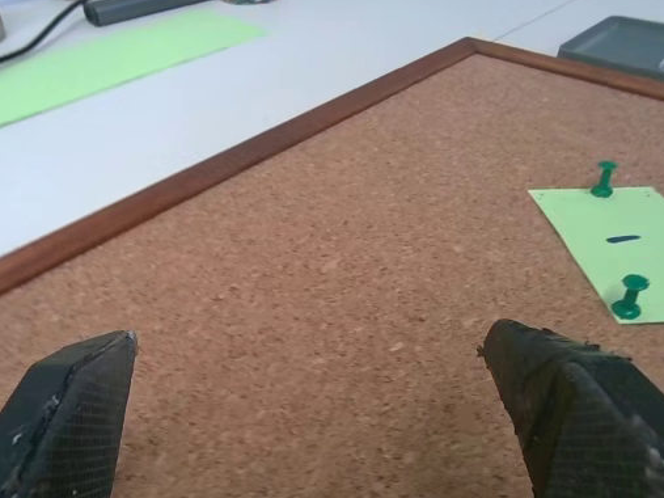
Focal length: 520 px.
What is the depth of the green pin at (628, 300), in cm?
15.5
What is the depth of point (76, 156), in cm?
26.8
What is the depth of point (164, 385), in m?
0.146
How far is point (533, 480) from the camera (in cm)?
8.3
